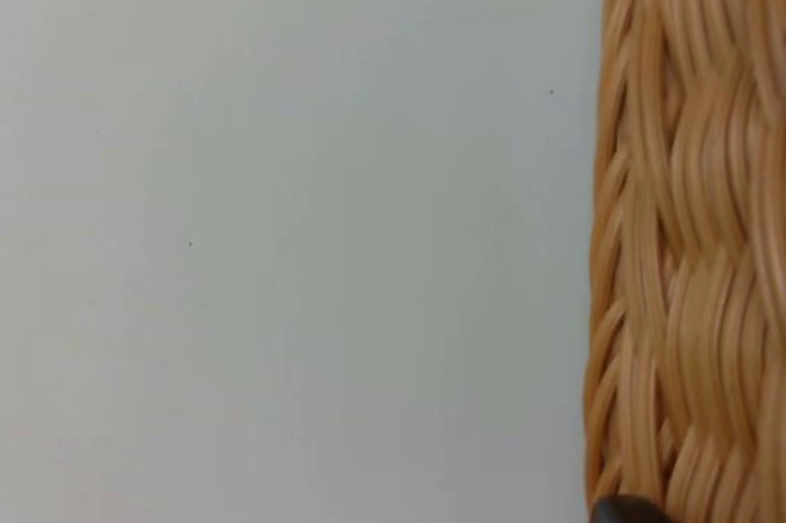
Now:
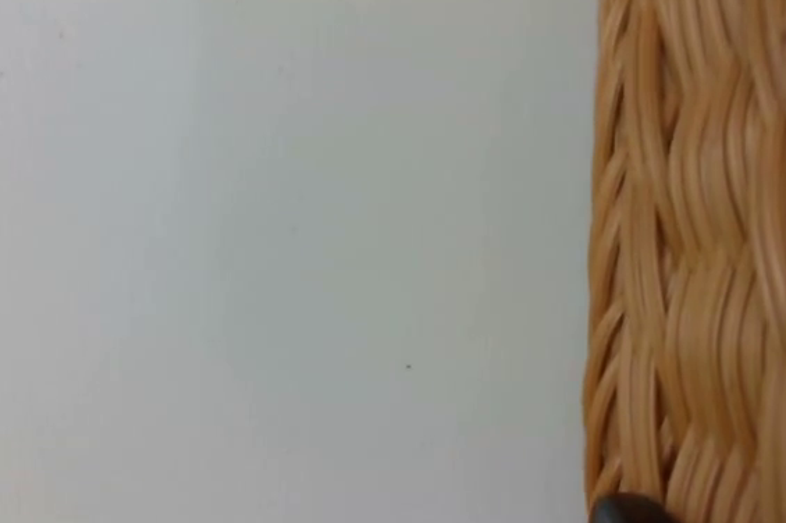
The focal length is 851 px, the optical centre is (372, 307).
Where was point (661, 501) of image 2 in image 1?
on the gripper
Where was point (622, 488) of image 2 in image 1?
on the gripper
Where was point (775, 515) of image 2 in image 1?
on the gripper
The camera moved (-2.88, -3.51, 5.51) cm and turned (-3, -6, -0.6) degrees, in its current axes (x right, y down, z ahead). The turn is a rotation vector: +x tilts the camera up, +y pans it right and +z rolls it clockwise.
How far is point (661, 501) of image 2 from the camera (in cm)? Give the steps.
Same point in image 1: it moves with the camera, so can't triangulate
Depth ~ 9.8 cm
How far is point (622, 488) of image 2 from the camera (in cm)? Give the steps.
Same point in image 1: it moves with the camera, so can't triangulate
Depth ~ 11.1 cm
